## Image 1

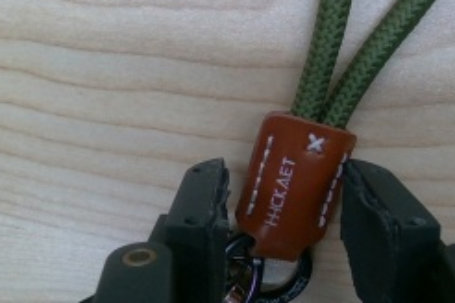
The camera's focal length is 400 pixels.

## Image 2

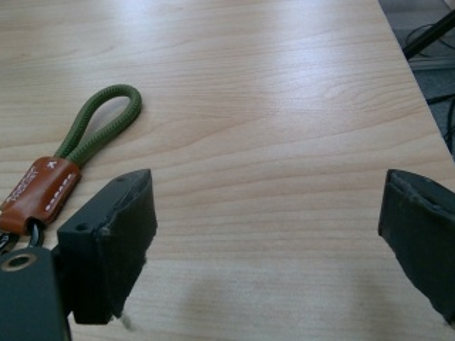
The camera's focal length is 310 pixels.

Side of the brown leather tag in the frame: left.
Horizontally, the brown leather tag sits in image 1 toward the right.
